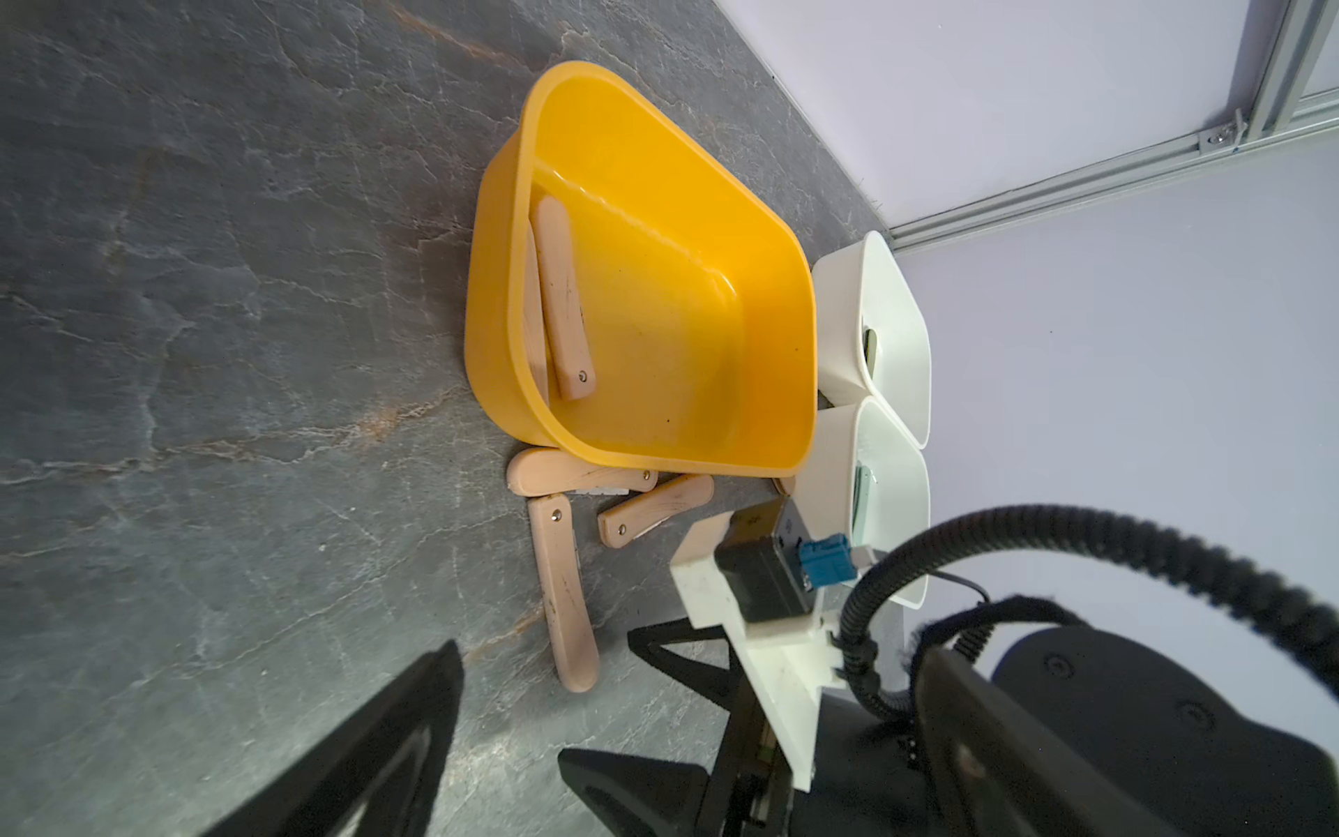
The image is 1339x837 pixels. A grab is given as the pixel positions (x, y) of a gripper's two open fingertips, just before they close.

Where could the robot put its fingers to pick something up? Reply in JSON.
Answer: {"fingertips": [[672, 495], [674, 412]]}

